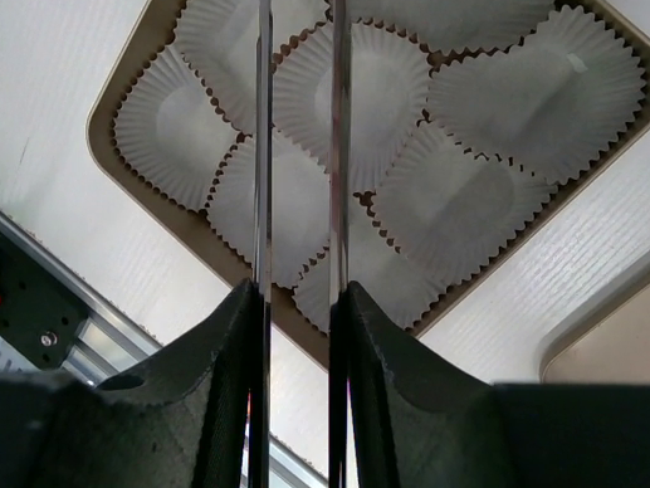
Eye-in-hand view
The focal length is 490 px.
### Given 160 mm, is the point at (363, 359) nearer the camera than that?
yes

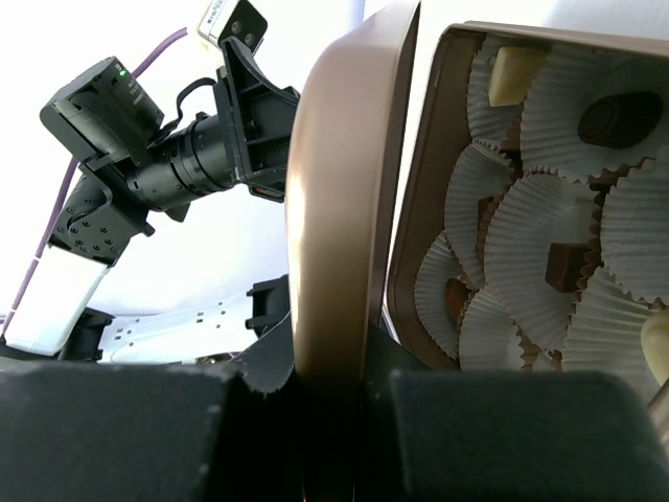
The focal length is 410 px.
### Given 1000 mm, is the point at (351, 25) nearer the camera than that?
yes

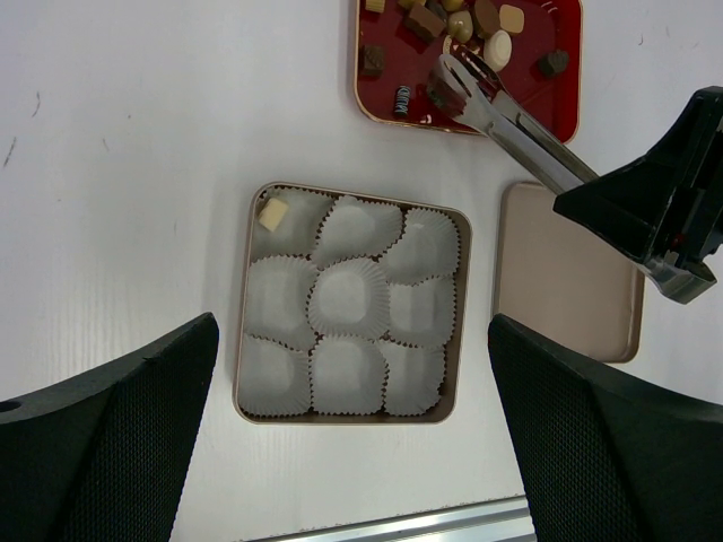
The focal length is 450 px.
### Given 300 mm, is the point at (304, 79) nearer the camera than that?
no

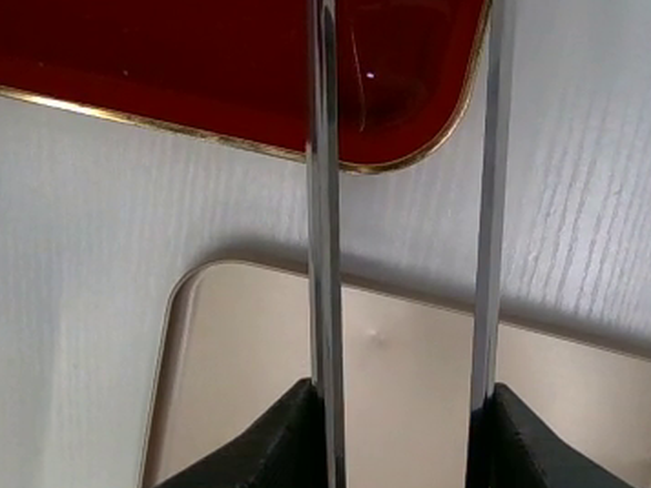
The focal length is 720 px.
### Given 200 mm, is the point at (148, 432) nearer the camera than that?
no

